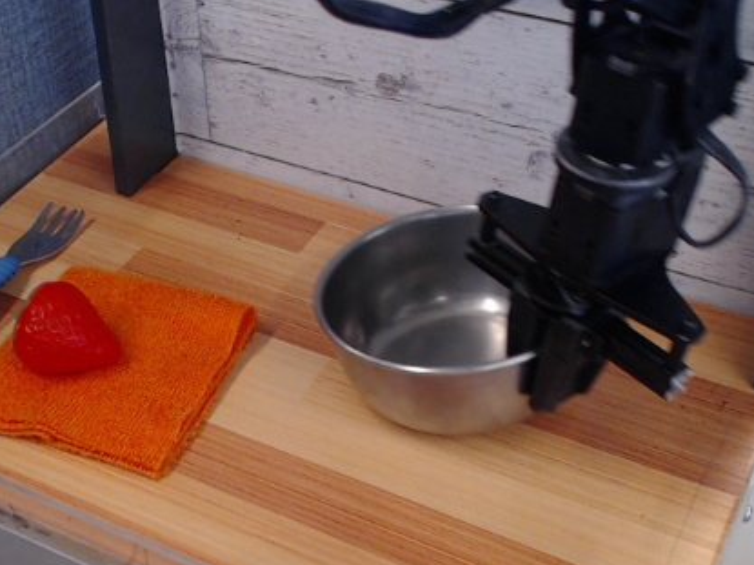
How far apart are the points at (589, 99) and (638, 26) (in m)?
0.031
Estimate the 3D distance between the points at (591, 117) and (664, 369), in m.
0.092
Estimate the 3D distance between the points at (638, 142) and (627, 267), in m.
0.058
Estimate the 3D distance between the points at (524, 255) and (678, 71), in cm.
10.5
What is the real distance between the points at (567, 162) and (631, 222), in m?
0.033
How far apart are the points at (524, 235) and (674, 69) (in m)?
0.086
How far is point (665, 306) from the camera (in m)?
0.381
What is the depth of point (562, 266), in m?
0.392
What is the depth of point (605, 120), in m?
0.349
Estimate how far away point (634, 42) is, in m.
0.347
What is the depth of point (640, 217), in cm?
37.4
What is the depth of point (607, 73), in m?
0.340
